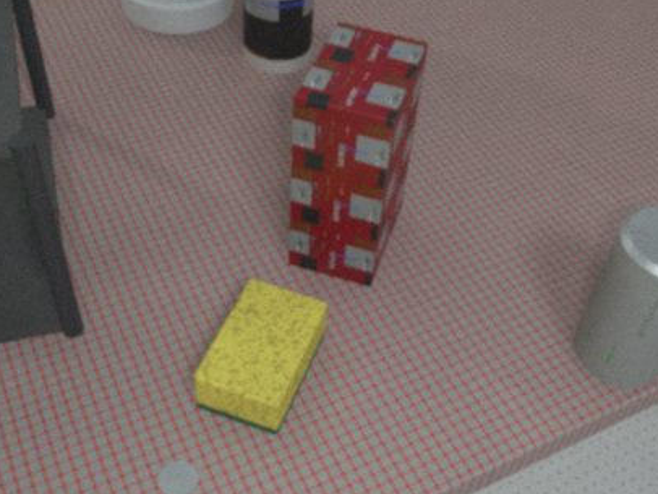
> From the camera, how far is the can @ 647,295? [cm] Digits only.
52.3
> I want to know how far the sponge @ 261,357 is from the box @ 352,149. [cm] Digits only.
14.7
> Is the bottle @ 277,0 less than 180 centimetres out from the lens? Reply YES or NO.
YES.
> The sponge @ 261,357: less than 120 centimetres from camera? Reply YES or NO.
YES.
